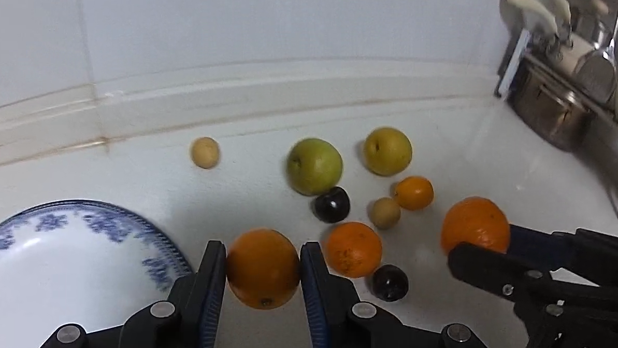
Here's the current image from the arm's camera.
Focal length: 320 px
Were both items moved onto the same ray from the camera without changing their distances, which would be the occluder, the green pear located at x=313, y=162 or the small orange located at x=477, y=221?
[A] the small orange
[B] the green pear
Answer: [A] the small orange
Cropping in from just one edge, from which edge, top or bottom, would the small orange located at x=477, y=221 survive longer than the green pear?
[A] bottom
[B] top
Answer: [B] top
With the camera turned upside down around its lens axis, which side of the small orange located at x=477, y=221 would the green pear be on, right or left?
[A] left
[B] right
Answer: [B] right
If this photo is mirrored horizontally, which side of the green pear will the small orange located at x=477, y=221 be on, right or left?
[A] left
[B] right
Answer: [A] left
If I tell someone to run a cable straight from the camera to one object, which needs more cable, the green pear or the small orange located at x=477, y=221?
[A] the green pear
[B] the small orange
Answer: [A] the green pear
